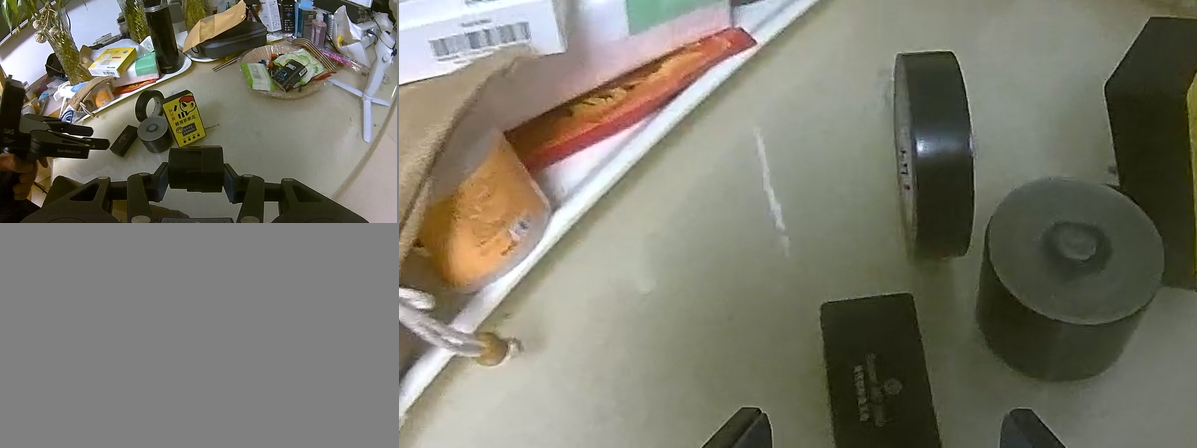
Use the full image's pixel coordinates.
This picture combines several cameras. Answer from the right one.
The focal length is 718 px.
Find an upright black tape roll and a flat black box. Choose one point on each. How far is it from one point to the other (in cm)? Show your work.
Upright black tape roll: at (934, 156), depth ≈ 21.6 cm
Flat black box: at (884, 398), depth ≈ 21.8 cm
Difference across the image ≈ 7.6 cm
Depth difference = 21.8 − 21.6 = 0.2 cm
Total distance = √(difference across the image² + depth difference²) = √(7.6² + 0.2²) = 7.6 cm
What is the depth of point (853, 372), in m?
0.223
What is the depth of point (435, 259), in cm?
22.0
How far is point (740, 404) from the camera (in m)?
0.234
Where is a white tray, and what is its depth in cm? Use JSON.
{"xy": [628, 147], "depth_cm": 27.7}
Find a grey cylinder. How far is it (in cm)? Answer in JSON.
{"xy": [1069, 278], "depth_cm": 21.6}
